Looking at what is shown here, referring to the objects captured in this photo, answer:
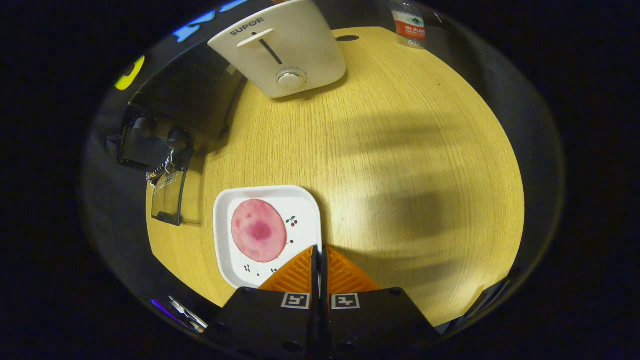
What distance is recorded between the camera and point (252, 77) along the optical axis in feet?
0.472

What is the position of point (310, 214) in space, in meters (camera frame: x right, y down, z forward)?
(-0.014, 0.032, 0.159)

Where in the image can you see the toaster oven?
(172, 112)

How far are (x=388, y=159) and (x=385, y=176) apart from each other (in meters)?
0.020

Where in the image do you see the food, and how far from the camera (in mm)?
[258,230], 168 mm

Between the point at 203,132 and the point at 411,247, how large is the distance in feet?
1.000

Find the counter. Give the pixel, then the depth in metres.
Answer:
(410, 149), 0.140 metres

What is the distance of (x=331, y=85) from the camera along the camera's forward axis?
0.606 ft

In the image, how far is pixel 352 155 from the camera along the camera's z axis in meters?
0.157

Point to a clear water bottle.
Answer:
[408, 23]

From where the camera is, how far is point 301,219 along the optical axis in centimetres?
16.1

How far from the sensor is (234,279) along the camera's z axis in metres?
0.162

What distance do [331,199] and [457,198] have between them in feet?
0.409

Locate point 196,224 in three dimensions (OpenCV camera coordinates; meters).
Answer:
(-0.229, 0.077, 0.220)

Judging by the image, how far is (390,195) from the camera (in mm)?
139

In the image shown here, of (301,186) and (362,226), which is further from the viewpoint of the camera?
(301,186)

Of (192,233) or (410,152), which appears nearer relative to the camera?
(410,152)

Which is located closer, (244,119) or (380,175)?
(380,175)

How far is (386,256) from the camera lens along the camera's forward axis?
0.422 feet

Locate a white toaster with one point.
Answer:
(280,45)

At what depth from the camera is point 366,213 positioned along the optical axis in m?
0.142

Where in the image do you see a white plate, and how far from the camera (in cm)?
[305,200], 16.2 cm

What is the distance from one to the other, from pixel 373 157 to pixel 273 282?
14.6 centimetres
